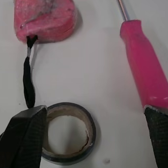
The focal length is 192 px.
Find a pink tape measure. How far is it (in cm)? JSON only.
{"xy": [43, 15], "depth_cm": 16.8}
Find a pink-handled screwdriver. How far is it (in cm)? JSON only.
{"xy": [144, 68], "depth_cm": 13.8}
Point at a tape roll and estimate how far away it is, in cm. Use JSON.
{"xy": [67, 159], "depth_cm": 11.5}
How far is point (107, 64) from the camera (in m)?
0.158
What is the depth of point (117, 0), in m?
0.200
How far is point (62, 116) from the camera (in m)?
0.136
